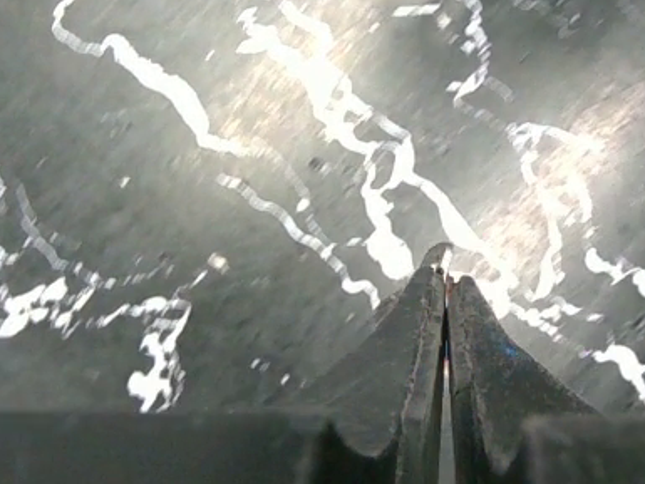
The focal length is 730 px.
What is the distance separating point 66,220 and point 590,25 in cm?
21.7

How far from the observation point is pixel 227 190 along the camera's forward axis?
278 mm

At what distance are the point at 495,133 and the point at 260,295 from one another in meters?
0.11

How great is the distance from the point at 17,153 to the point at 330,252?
115 mm

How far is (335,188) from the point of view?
28.1 cm

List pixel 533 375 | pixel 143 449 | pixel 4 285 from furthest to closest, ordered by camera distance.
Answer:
pixel 4 285, pixel 533 375, pixel 143 449

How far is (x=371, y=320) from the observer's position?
281 millimetres

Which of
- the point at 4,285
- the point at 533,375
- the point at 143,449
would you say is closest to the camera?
the point at 143,449

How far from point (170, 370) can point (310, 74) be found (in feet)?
0.40

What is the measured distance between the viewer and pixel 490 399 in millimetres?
80

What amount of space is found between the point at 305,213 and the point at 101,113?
0.266 feet

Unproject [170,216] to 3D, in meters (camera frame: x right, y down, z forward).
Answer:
(-0.054, -0.010, 0.277)

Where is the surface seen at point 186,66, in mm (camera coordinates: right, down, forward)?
(-49, -65, 278)

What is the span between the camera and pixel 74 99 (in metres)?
0.28

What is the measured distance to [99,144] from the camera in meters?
0.28

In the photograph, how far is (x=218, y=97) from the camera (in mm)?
278

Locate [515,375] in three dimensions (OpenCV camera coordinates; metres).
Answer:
(0.024, 0.017, 0.087)

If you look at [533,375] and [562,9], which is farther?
[562,9]

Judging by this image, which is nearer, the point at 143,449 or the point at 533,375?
the point at 143,449

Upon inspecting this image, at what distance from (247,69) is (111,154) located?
57mm

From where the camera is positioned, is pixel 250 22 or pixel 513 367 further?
pixel 250 22

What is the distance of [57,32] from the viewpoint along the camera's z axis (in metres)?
0.28

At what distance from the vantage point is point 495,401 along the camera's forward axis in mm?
79
